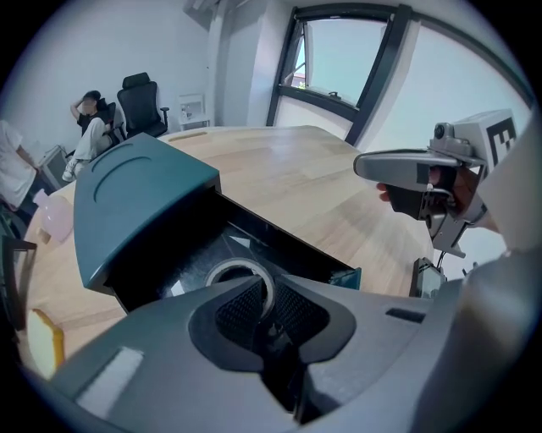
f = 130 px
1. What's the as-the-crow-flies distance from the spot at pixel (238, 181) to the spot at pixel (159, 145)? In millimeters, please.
138
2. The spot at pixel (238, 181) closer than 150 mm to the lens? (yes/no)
No
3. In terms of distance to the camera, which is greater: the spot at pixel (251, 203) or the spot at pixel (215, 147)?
spot at pixel (215, 147)
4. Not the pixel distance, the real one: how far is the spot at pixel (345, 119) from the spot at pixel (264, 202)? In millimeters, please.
1037
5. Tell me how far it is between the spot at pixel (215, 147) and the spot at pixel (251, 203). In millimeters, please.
206
